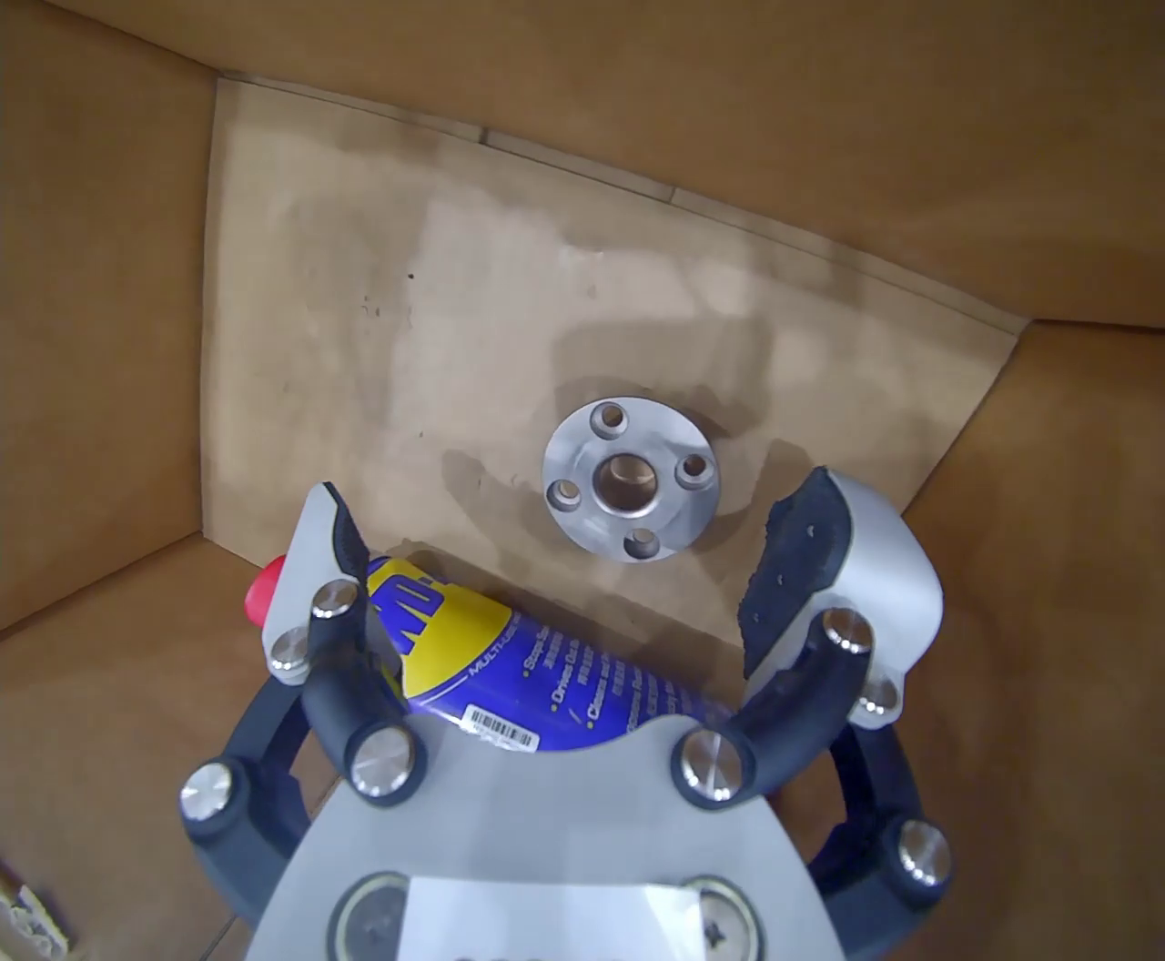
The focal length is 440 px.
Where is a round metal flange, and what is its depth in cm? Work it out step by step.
Location: (631, 480)
Endpoints: (543, 480), (719, 480)
Size in the image = 719 - 543 = 176 px
Actual size ≈ 5.5 cm
Distance from the camera = focal length * actual size / size in the image = 440 * 5.5 / 176 = 13.8 cm
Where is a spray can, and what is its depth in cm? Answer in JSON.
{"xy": [546, 665], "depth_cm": 15.1}
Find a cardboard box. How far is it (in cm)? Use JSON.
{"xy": [110, 273], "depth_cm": 14.6}
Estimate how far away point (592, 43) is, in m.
0.067
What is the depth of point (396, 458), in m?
0.183
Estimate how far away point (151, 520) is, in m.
0.201
